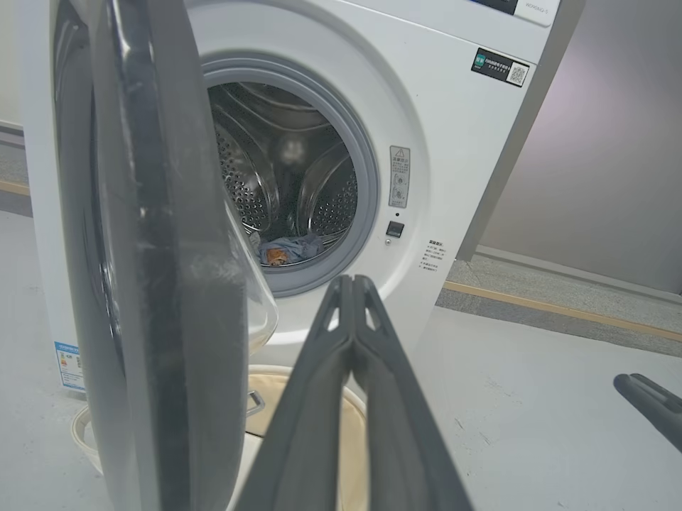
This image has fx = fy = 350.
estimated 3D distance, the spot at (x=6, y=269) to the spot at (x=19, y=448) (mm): 621
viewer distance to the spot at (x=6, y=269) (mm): 976
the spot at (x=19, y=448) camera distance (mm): 585
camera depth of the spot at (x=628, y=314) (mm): 1234
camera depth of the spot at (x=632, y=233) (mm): 1357
